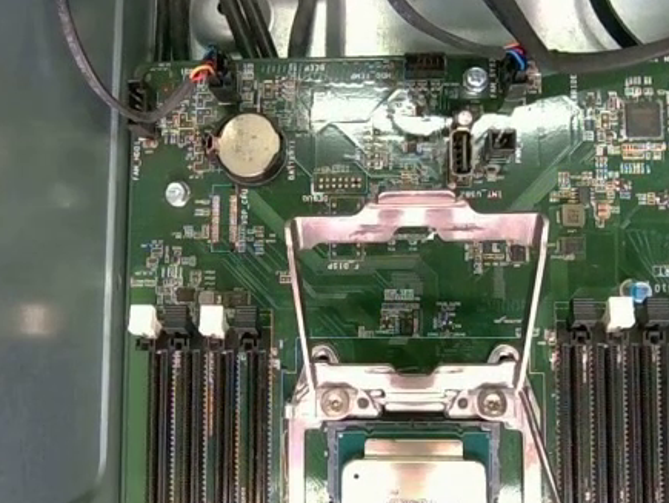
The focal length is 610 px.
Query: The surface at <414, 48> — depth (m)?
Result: That's 0.208 m.
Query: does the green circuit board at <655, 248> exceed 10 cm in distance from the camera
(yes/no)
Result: yes
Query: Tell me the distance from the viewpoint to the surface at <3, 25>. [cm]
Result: Somewhere near 14.3 cm.
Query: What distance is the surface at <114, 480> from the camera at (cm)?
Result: 18.8 cm, roughly.
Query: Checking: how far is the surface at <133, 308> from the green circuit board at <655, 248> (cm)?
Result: Approximately 15.7 cm.
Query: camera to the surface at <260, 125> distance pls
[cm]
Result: Around 19.2 cm.
